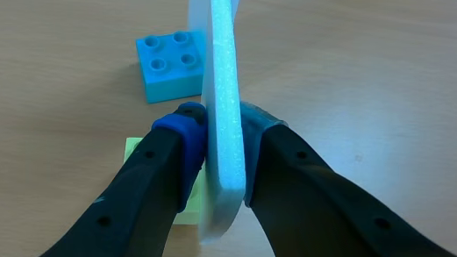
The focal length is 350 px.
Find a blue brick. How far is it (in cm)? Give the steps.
Pixel: (170, 60)
Endpoints: (165, 35), (177, 98)
Size in pixels = sqrt((177 - 165)**2 + (98 - 35)**2) = 64 px
Physical size ~ 3.4 cm
Distance from the camera = focal length * physical size / size in pixels = 350 * 3.4 / 64 = 18.6 cm
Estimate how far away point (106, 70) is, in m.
0.20
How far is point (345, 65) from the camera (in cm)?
21.4
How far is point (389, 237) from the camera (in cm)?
7.5
